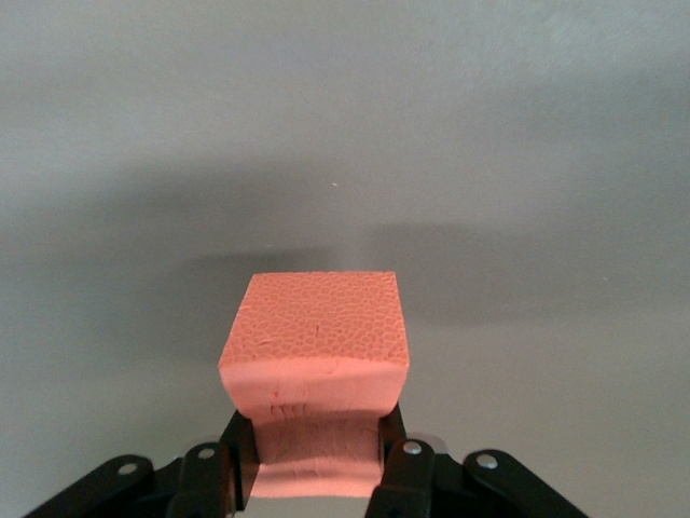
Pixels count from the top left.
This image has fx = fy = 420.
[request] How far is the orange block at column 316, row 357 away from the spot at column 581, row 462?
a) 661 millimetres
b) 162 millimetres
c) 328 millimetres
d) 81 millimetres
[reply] c
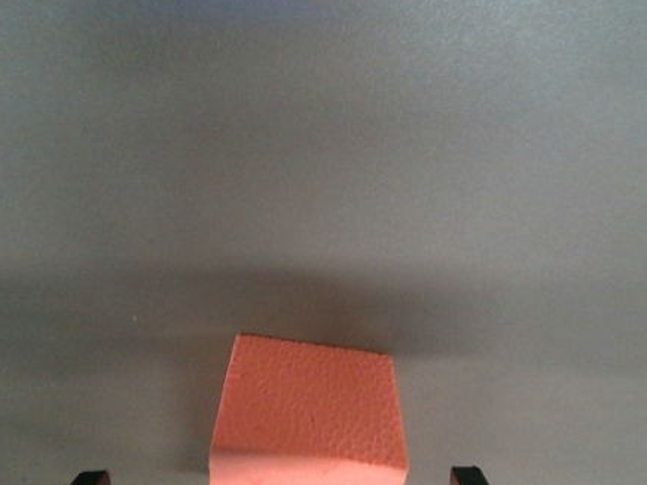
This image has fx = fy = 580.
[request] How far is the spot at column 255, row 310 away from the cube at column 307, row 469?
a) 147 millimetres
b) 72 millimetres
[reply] b
